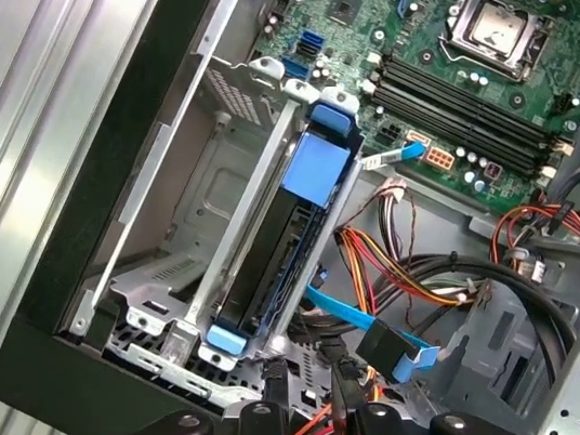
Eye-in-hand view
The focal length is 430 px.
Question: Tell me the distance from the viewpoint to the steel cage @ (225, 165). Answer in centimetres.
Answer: 34.0 cm

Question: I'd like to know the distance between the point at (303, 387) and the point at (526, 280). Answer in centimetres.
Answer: 14.5 cm

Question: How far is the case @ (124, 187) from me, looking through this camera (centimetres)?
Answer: 17.0 cm

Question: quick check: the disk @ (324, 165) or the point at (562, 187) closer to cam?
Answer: the disk @ (324, 165)

